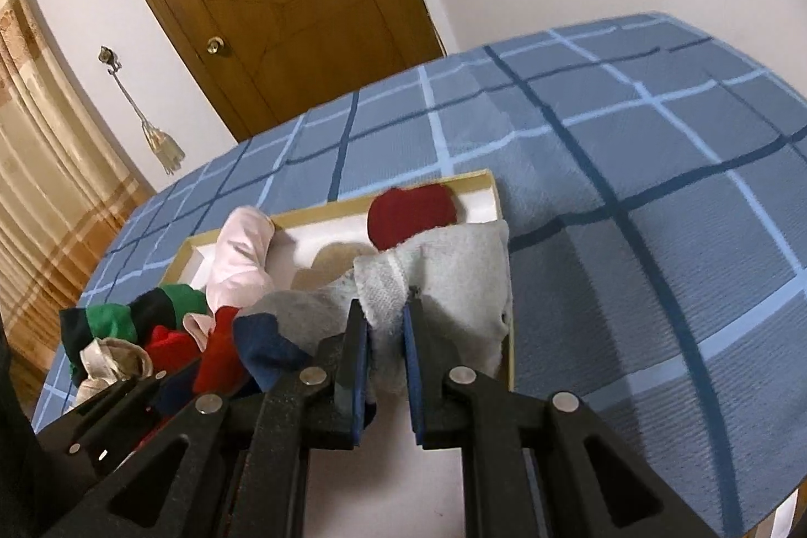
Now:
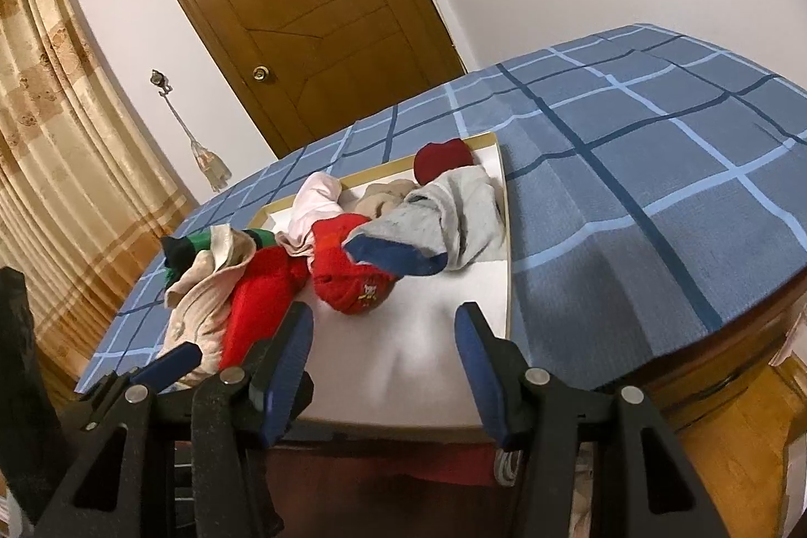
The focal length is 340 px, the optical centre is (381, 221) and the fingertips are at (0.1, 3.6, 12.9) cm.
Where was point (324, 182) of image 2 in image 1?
[247, 230]
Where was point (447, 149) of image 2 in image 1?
[416, 199]
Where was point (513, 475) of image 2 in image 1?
out of view
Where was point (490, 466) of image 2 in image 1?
out of view
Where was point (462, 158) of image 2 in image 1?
[438, 212]
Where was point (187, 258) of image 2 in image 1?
[85, 342]
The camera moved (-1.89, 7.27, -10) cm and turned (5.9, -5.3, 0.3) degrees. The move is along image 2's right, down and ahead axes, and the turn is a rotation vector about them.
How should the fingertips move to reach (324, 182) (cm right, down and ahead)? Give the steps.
Same point in image 1: (247, 230)
Lens distortion: small
With the camera's turn undone = (247, 230) rotated by (-5.9, 5.3, -0.3) degrees = (281, 265)
Disparity in y = 265 − 182 = 83 px
Pixels from centre = 265 − 221 = 44 px
Depth = (focal length × move down − pixels from centre × move ahead) / disparity = (340 × 7.27 − 44 × (-10)) / 83 = (2471.8 − (-440)) / 83 = 2911.8 / 83 = 35.1 cm
Right of the camera = (x − centre x) × depth / focal length = (324 − 381) × 35.1 / 340 = -5.9 cm
Down from the camera = (y − centre y) × depth / focal length = (182 − 221) × 35.1 / 340 = -4.0 cm
Offset = (right, down, depth) − fingertips = (-5.9, -4.0, 35.1) − (0.1, 3.6, 12.9) = (-6.0, -7.6, 22.2) cm
Between the fingers? no
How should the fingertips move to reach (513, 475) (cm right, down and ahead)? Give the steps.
Same point in image 1: out of view, so can't triangulate
Depth ≈ 19.2 cm
Right of the camera ≈ 10.1 cm
Down from the camera ≈ 19.4 cm
Offset = (right, down, depth) − fingertips = (10.1, 19.4, 19.2) − (0.1, 3.6, 12.9) = (10.0, 15.8, 6.3) cm
Between the fingers? no
